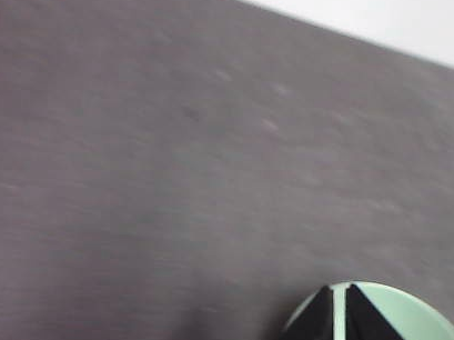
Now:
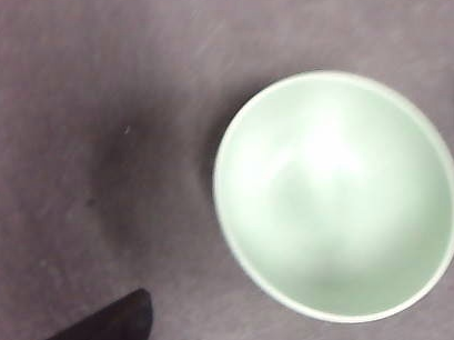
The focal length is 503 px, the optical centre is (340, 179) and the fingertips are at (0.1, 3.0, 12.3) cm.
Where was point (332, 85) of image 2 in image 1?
[397, 297]
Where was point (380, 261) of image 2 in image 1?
out of view
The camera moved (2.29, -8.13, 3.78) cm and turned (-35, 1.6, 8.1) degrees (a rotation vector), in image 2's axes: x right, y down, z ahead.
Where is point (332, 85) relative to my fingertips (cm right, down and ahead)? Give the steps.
In image 1: (397, 297)
Lens distortion: small
With the camera's turn undone = (397, 297) rotated by (35, -1.6, -8.1) degrees = (379, -30)
Parallax in y = -30 - 85 = -115 px
Pixels from centre = -30 - 179 = -209 px
Depth = (focal length * move down - pixels from centre * move ahead) / parallax = (503 * (-8.13) - (-209) * 3.78) / (-115) = (-4089.39 - (-790.02)) / (-115) = -3299.37 / (-115) = 28.7 cm
Right of the camera = (x - centre x) * depth / focal length = (332 - 340) * 28.7 / 503 = -0.5 cm
Down from the camera = (y - centre y) * depth / focal length = (85 - 179) * 28.7 / 503 = -5.4 cm
From the fingertips = (right, down, depth) - fingertips = (-0.5, -5.4, 28.7) - (0.1, 3.0, 12.3) = (-0.6, -8.4, 16.4) cm
Between the fingers? no
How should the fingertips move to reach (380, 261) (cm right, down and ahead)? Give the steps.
In image 1: out of view, so can't triangulate
Depth: about 29.3 cm
Right of the camera = (x - centre x) * depth / focal length = (380 - 340) * 29.3 / 503 = 2.3 cm
Down from the camera = (y - centre y) * depth / focal length = (261 - 179) * 29.3 / 503 = 4.8 cm
From the fingertips = (right, down, depth) - fingertips = (2.3, 4.8, 29.3) - (0.1, 3.0, 12.3) = (2.2, 1.8, 17.0) cm
Between the fingers? no
